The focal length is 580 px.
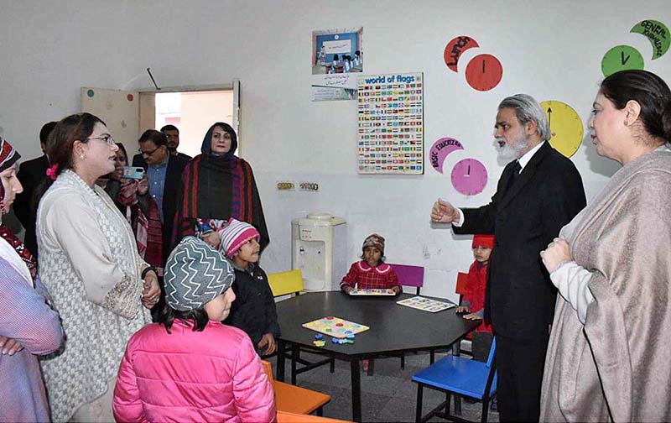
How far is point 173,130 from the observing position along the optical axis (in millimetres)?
5238

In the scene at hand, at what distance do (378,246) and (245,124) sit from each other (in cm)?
191

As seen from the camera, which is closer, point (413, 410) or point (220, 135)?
point (413, 410)

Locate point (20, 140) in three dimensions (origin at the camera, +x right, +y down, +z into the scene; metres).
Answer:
(-3.12, -0.70, 5.72)

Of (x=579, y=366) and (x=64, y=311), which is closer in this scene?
(x=579, y=366)

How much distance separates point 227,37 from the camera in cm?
522

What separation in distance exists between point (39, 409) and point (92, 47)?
4623 mm

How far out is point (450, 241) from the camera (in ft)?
14.8

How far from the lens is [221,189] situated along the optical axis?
4.25m

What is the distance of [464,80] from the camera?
4398mm

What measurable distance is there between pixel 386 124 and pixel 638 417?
11.1ft

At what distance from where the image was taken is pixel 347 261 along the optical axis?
4902 millimetres

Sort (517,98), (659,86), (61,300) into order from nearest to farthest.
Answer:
(659,86)
(61,300)
(517,98)

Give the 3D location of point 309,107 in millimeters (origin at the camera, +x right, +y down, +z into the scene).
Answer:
(-226, -895, 4957)

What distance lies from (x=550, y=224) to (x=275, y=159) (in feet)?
10.3

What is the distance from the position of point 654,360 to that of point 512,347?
3.13ft

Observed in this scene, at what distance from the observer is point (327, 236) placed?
462 centimetres

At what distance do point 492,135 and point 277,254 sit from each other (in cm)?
214

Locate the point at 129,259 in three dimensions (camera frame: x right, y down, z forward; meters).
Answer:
(-0.81, 0.19, 2.26)

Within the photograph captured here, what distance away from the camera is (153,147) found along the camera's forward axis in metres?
4.47

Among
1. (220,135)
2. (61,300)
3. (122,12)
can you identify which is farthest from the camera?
(122,12)

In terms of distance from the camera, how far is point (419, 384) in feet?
9.65

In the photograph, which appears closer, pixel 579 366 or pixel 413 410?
pixel 579 366
